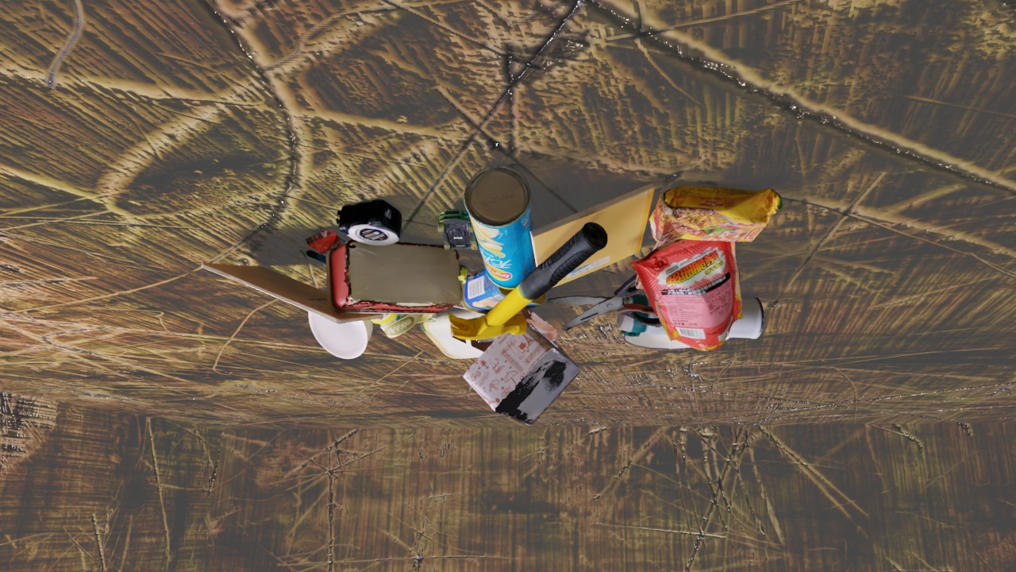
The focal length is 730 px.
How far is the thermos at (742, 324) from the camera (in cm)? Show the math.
Opposite edges: (621, 331), (763, 317)
Real size across the view ≈ 22.9 cm
Size in pixels = √((763 − 621)² + (331 − 317)²) = 143 px
Distance from the camera = focal length × real size ÷ size in pixels = 730 × 22.9 ÷ 143 = 116.9 cm
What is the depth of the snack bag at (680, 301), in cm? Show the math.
Opposite edges: (696, 240), (696, 349)
Real size across the view ≈ 14.4 cm
Size in pixels = 349 − 240 = 109 px
Distance from the camera = focal length × real size ÷ size in pixels = 730 × 14.4 ÷ 109 = 96.4 cm
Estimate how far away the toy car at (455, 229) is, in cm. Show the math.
Opposite edges: (458, 209), (458, 249)
Real size across the view ≈ 4.7 cm
Size in pixels = 249 − 209 = 40 px
Distance from the camera = focal length × real size ÷ size in pixels = 730 × 4.7 ÷ 40 = 85.8 cm
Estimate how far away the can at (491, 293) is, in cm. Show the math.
Opposite edges: (466, 306), (544, 297)
Real size across the view ≈ 11.6 cm
Size in pixels = √((544 − 466)² + (306 − 297)²) = 79 px
Distance from the camera = focal length × real size ÷ size in pixels = 730 × 11.6 ÷ 79 = 107.2 cm
